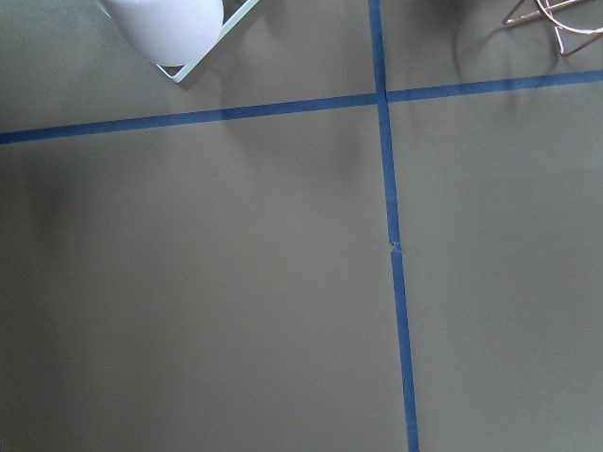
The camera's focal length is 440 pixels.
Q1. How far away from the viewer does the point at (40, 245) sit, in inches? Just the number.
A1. 16.2

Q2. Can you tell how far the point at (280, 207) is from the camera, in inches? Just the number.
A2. 15.9

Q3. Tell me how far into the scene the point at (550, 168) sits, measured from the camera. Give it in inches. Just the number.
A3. 15.6

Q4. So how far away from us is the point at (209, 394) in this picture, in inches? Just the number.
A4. 16.2

